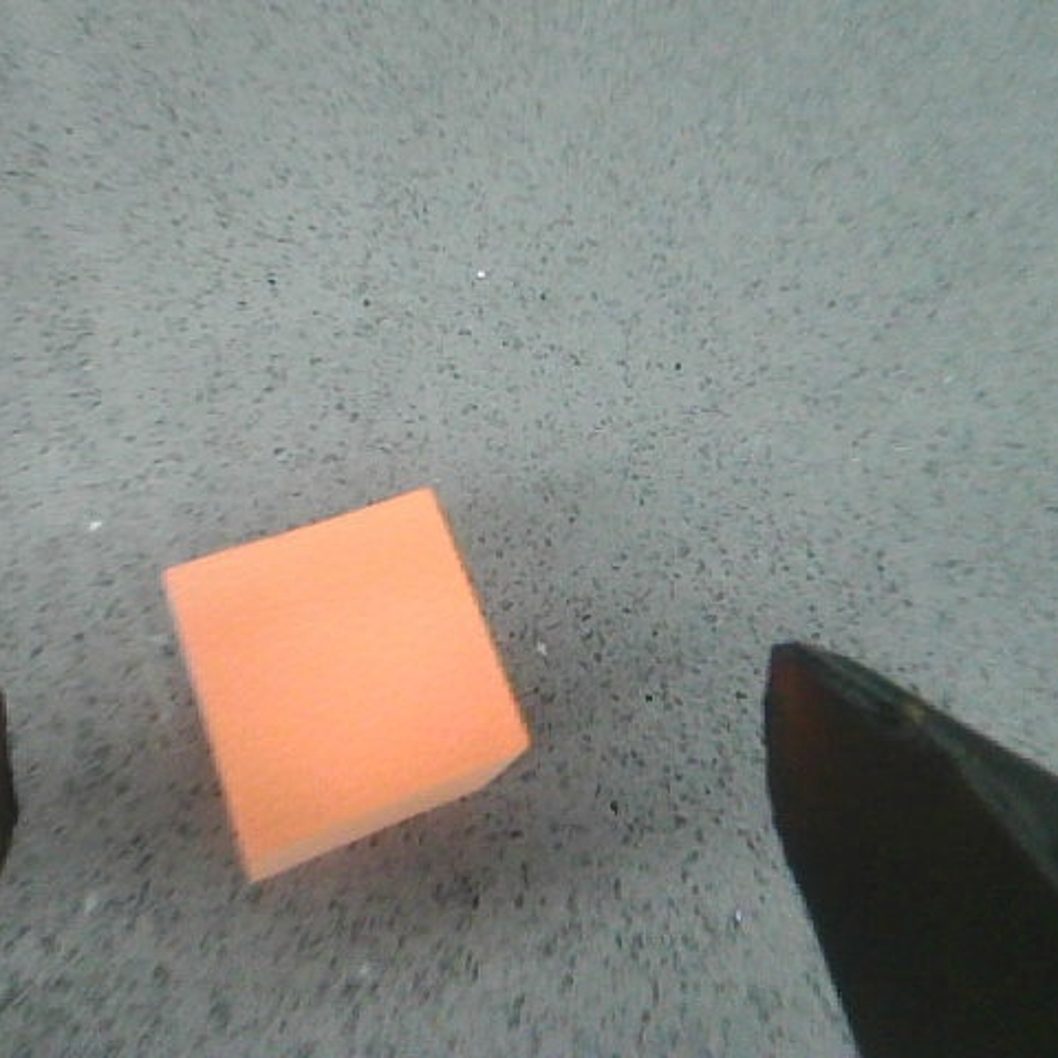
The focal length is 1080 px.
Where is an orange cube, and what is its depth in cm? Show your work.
Pixel: (355, 704)
Edges: (300, 529), (393, 821)
Span in pixels = sqrt((393 - 300)**2 + (821 - 529)**2) = 306 px
Real span ~ 6.2 cm
Distance from the camera = focal length * real span / span in pixels = 1080 * 6.2 / 306 = 21.9 cm
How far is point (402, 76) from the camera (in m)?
0.370
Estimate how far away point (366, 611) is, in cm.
22.4
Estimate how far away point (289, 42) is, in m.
0.375
